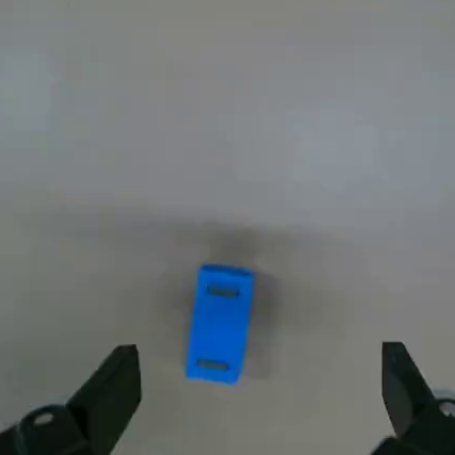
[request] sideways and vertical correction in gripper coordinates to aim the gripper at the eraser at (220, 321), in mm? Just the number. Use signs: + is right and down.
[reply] (-56, 88)
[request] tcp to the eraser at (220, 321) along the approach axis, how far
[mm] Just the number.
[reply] 231
